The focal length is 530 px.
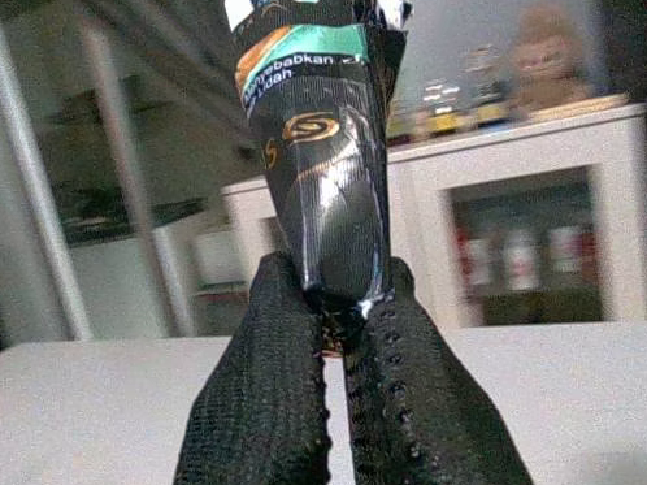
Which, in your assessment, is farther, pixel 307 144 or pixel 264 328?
pixel 307 144

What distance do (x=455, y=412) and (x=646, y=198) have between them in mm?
957

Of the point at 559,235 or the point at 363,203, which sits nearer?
the point at 363,203

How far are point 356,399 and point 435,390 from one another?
0.017 meters

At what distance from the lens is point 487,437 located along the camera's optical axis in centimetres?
6.3

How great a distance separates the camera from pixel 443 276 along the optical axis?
97.7cm

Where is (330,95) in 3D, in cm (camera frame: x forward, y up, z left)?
(11.3, 3.2, -0.1)

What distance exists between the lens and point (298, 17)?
4.85 inches

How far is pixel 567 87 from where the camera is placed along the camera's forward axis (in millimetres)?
1054

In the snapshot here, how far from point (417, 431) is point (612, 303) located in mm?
973

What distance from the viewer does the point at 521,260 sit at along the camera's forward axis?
97.2 cm

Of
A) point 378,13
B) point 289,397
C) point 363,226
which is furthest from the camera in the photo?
point 378,13

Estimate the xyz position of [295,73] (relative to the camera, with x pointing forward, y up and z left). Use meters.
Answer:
(0.116, 0.038, 0.006)

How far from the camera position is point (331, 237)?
0.306 feet

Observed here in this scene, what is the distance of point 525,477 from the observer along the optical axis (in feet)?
0.207

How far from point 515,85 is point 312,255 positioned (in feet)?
3.737

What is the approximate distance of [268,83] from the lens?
0.118m

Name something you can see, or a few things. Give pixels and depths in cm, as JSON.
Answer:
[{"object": "dark cone-shaped snack wrapper", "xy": [322, 178], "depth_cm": 10.1}]
